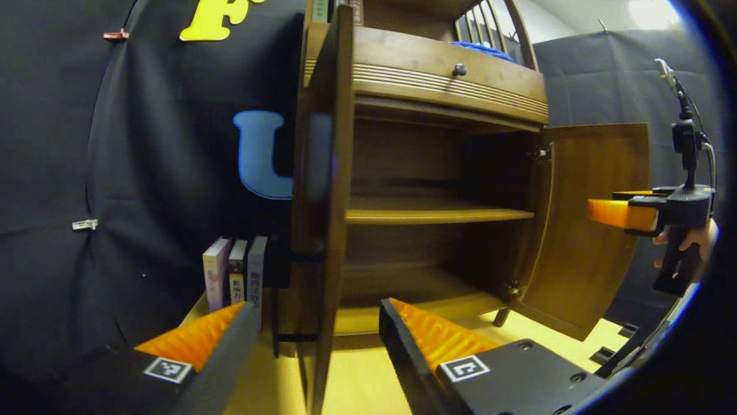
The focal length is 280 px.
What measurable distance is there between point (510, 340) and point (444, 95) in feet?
2.330

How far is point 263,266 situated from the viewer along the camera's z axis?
23.06 inches

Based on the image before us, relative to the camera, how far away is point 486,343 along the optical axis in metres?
0.092

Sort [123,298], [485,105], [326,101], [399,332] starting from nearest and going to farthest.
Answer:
[399,332]
[326,101]
[485,105]
[123,298]

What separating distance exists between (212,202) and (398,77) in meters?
0.677

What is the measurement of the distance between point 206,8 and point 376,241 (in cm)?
109.9

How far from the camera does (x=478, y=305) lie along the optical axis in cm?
65.5

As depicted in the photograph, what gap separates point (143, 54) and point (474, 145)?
45.93 inches

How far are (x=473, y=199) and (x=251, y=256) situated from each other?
2.063ft

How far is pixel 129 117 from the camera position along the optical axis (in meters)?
0.563

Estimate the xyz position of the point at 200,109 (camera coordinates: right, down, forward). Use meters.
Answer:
(-0.507, -0.336, 0.662)

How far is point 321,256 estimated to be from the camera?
175mm

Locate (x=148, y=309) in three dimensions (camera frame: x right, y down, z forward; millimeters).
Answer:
(-781, 478, 705)

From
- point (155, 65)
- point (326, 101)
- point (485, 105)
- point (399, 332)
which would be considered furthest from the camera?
point (155, 65)

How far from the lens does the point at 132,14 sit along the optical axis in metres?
0.426

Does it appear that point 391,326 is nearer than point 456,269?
Yes

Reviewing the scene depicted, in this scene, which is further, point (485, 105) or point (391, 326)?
point (485, 105)

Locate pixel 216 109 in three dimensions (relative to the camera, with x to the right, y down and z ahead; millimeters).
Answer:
(-457, -336, 681)

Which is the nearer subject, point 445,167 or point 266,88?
point 266,88

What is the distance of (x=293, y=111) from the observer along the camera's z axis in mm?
755

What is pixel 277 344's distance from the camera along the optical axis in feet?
1.762

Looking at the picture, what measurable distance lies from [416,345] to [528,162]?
648 mm

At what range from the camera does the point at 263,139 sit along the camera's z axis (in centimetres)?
74.3
